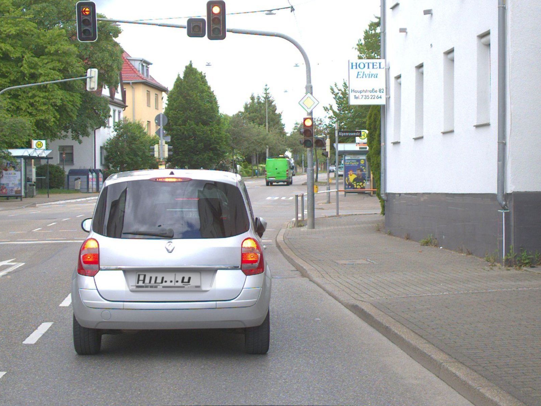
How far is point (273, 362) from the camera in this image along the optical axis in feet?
31.1

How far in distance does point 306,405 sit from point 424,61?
16.2 m

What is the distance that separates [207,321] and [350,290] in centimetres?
603

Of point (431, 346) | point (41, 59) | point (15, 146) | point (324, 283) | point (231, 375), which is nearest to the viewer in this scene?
point (231, 375)

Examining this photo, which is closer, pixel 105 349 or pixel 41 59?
pixel 105 349

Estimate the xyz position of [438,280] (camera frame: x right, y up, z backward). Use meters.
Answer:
(2.26, -1.04, -15.69)

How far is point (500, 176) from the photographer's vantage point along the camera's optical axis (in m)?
17.8

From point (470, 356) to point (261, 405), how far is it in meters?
2.13

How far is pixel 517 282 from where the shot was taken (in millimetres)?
14954

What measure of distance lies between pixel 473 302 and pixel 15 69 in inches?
2431

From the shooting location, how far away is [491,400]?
752cm

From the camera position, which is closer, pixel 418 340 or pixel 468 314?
pixel 418 340

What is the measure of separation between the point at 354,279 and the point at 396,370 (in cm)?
710

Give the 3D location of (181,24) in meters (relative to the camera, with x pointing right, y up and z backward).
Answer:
(-2.40, 4.75, -31.01)

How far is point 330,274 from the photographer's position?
17.1m

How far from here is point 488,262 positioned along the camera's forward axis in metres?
18.0

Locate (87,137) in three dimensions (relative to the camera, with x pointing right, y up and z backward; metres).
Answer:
(-12.38, 4.38, -77.89)

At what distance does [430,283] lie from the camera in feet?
50.1

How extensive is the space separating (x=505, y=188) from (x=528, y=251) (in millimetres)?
1189

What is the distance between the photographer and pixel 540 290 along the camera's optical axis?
1387 centimetres

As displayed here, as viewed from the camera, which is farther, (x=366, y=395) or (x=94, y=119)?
(x=94, y=119)

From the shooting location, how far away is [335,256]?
20085 mm

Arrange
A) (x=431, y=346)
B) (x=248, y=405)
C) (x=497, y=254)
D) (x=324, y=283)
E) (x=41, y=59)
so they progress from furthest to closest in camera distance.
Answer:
(x=41, y=59), (x=497, y=254), (x=324, y=283), (x=431, y=346), (x=248, y=405)
